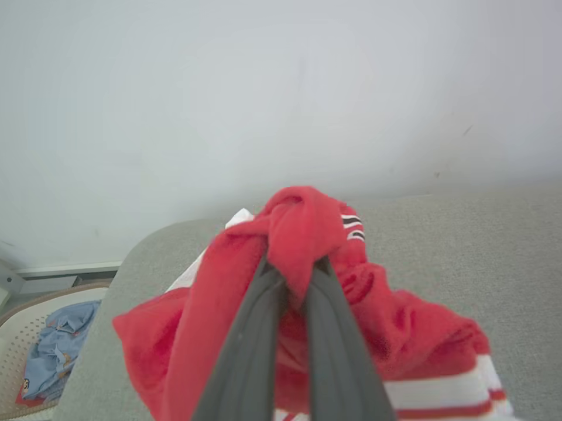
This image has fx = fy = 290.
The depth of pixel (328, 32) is 35.2cm.
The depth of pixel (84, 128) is 45.4cm.
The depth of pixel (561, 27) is 33.6cm.
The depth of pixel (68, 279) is 73.2cm.
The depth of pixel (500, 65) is 37.5cm.
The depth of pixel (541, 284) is 25.9cm.
